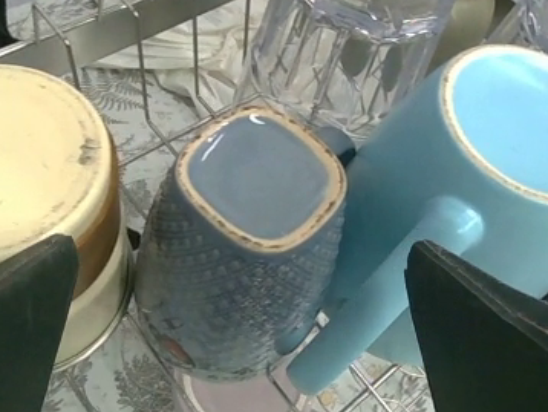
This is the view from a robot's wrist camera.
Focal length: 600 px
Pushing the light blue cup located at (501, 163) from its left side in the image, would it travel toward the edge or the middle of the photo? the edge
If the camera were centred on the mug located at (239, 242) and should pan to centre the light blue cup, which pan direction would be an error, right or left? left
